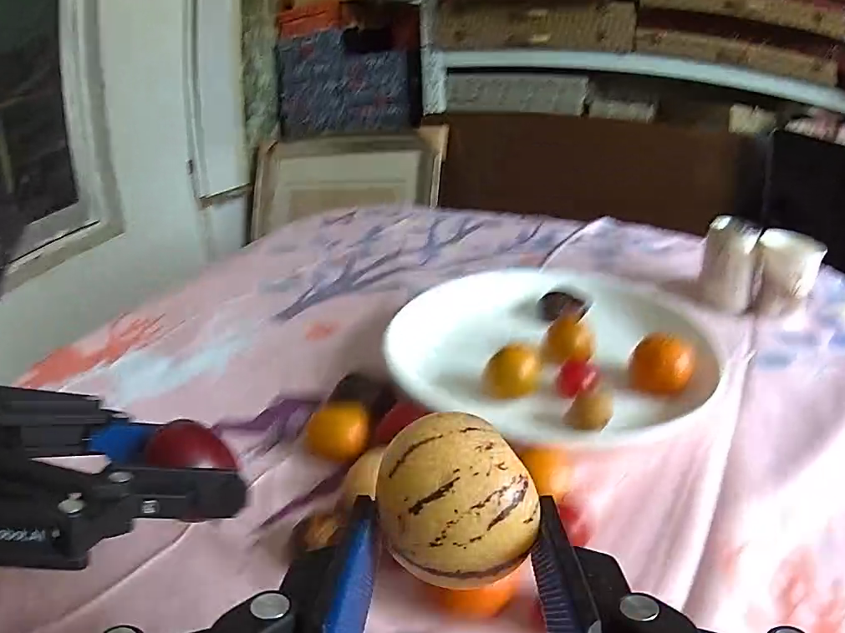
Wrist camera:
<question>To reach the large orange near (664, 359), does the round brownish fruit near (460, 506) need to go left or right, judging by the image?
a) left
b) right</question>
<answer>b</answer>
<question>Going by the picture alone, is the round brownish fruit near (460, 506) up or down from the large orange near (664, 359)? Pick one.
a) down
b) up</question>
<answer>a</answer>
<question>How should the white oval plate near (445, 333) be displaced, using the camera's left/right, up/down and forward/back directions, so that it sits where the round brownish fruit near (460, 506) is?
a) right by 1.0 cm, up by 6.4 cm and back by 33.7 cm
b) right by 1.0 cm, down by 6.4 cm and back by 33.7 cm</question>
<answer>b</answer>
